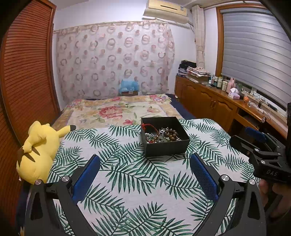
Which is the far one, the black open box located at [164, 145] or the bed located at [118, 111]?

bed

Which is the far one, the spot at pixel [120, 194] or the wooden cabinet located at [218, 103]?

wooden cabinet located at [218, 103]

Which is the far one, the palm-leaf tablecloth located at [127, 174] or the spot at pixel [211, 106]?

spot at pixel [211, 106]

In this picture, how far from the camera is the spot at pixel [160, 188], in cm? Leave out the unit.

23.2

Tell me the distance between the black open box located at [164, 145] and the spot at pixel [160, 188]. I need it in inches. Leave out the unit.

4.5

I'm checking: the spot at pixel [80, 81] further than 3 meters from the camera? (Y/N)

N

